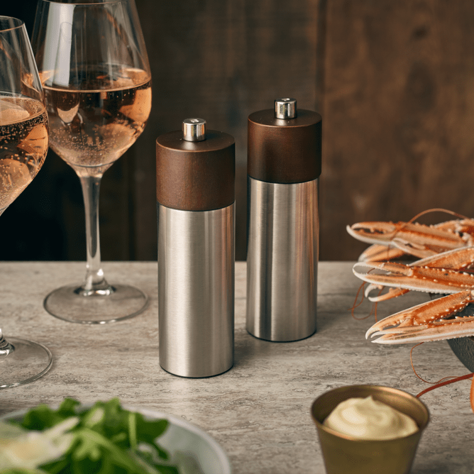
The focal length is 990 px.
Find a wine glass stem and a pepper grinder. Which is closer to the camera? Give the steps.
Wine glass stem: pixel (92, 234), depth: about 76.3 cm
Pepper grinder: pixel (195, 250), depth: about 63.9 cm
Depths: 63.9 < 76.3
Closer to the camera: pepper grinder
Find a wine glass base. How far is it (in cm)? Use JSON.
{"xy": [96, 304], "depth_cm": 76.2}
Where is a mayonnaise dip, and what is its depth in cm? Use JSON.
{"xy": [369, 420], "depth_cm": 54.2}
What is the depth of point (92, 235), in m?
0.764
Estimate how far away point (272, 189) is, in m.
0.685
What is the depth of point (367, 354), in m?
0.692
